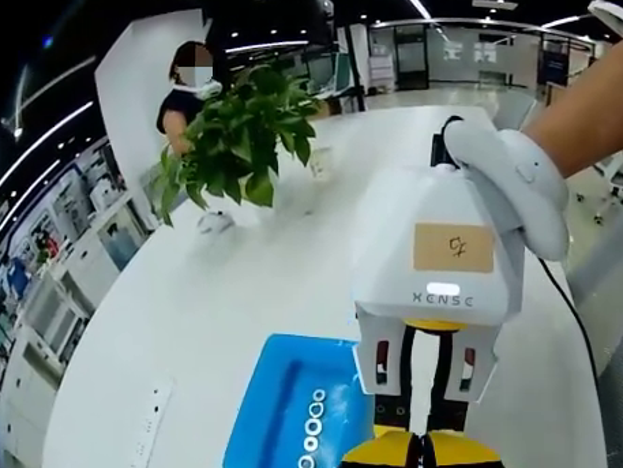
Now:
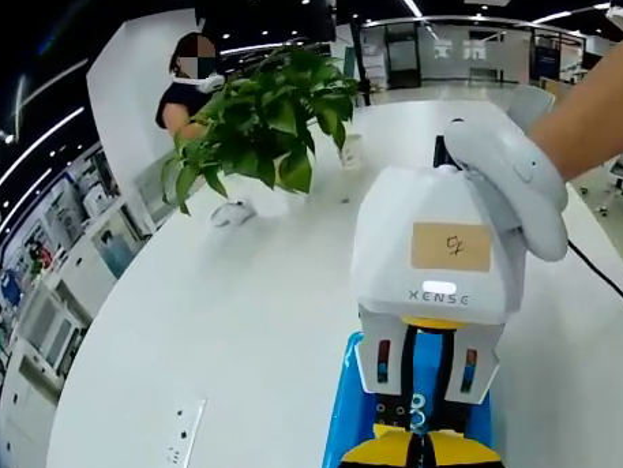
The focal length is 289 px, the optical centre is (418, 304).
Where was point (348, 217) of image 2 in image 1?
[313, 228]
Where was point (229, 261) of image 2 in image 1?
[207, 265]
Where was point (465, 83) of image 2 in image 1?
[474, 86]
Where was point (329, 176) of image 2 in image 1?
[298, 189]
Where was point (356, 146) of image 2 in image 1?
[324, 159]
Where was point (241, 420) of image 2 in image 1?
[196, 398]
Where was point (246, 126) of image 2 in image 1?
[213, 151]
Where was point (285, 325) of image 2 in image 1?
[238, 324]
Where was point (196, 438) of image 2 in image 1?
[164, 411]
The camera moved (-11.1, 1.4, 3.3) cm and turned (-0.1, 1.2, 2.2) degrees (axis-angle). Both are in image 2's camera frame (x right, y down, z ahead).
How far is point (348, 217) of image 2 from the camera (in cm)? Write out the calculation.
Match in image 1: (313, 228)
Lens distortion: too large to triangulate
Depth by eye ≈ 48.6 cm
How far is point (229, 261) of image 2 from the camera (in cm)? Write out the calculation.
Match in image 1: (207, 265)
Lens distortion: too large to triangulate
Depth by eye ≈ 43.8 cm
